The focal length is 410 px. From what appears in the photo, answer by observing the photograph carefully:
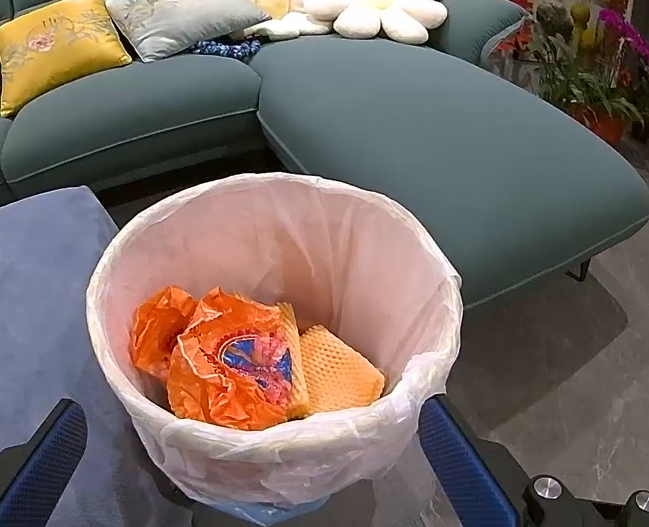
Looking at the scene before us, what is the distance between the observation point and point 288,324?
0.343 metres

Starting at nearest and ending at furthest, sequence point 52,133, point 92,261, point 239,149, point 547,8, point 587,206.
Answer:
point 92,261 < point 587,206 < point 52,133 < point 239,149 < point 547,8

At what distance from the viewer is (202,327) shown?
0.284 metres

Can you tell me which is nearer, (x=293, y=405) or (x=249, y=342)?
(x=293, y=405)

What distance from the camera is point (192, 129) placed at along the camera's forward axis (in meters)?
0.953

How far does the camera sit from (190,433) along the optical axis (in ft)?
0.561

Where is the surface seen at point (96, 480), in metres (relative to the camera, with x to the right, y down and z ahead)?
(-0.153, 0.151, 0.224)

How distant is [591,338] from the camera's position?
91.2 cm

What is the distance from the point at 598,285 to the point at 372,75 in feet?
2.907

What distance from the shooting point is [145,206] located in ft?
3.802

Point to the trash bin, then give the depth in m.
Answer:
(275, 321), 0.325 m

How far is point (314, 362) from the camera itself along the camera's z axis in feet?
1.093

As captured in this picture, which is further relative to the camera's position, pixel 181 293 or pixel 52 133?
pixel 52 133

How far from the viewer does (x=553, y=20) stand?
1626 mm

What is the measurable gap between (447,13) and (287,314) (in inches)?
53.44

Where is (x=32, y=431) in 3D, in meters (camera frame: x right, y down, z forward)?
(-0.223, 0.130, 0.241)

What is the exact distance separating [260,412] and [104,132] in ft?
2.875

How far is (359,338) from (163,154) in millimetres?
796

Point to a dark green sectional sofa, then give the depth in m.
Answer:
(418,142), 0.700 m
